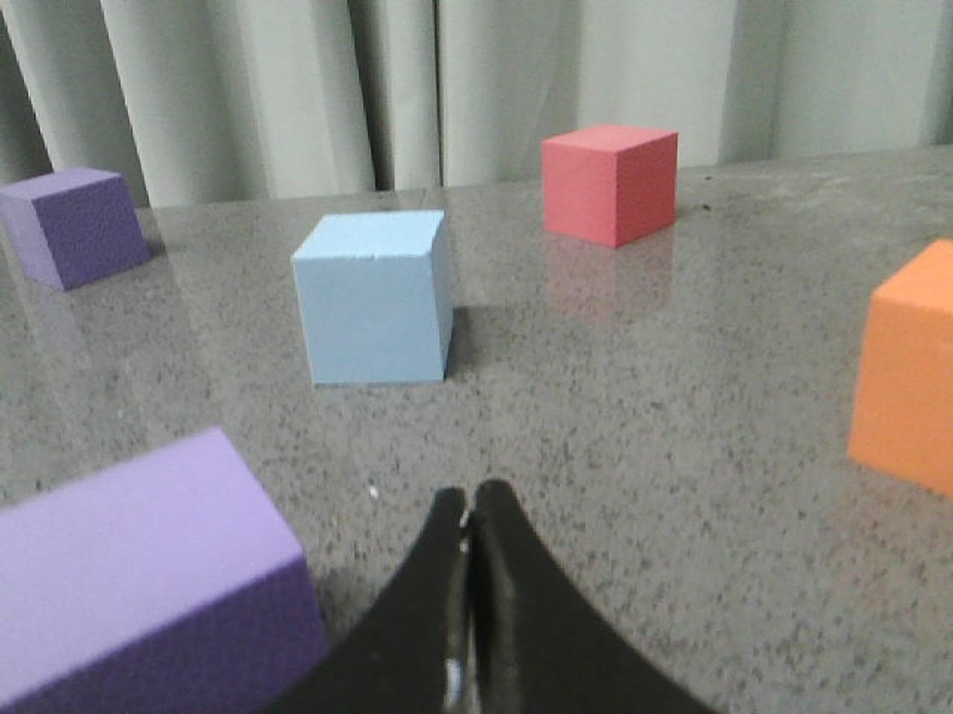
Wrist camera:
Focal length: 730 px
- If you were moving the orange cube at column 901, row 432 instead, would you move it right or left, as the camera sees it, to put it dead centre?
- left
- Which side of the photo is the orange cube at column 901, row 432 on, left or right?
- right
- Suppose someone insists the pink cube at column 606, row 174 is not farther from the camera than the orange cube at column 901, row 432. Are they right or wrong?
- wrong
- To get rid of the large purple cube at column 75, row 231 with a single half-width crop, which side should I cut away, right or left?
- left
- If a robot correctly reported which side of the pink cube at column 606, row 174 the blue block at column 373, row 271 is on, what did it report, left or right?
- left
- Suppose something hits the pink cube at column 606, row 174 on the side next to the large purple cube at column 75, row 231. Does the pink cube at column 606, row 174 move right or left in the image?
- right
